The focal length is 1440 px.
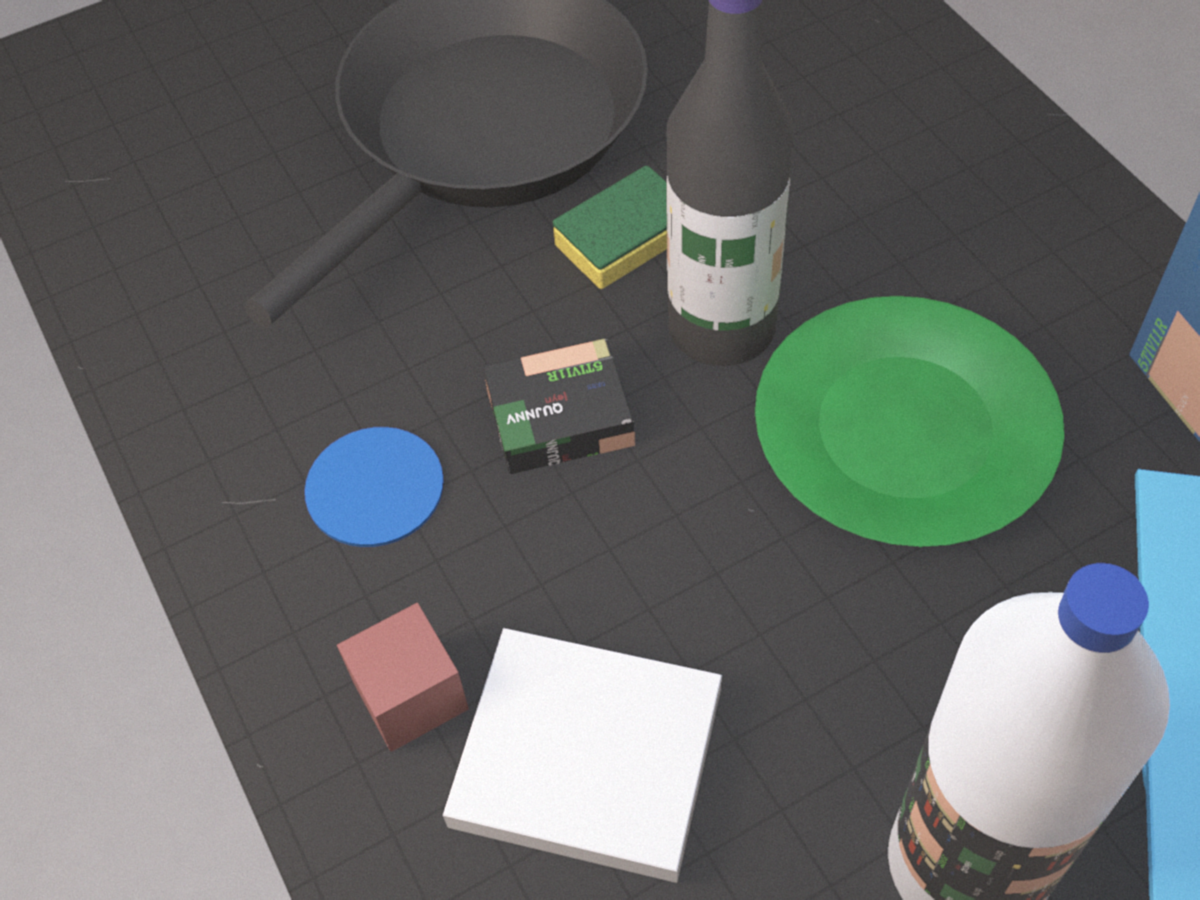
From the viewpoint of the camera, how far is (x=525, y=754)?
822 mm

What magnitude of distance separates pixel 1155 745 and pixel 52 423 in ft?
5.520

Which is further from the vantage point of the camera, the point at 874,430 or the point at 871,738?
the point at 874,430

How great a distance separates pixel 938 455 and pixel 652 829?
31.8 centimetres

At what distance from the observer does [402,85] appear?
116.1 cm

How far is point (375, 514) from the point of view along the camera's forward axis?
3.073ft

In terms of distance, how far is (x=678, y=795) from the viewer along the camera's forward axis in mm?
805

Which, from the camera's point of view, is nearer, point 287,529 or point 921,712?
point 921,712

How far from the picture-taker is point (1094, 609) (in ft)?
1.766

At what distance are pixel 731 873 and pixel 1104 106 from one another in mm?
1735

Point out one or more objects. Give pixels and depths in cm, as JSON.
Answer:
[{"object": "box", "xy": [586, 754], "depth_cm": 82.0}, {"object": "cube", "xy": [404, 676], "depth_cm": 81.9}]

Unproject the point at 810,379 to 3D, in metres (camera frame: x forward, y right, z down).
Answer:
(0.974, 0.143, -0.048)

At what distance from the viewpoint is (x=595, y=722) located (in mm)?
831

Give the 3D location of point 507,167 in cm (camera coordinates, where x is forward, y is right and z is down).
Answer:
(110.5, -7.1, -21.7)

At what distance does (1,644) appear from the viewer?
177.0cm

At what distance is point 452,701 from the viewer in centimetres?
84.3

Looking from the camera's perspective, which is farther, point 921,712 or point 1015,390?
point 1015,390

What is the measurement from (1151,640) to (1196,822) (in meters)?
0.097
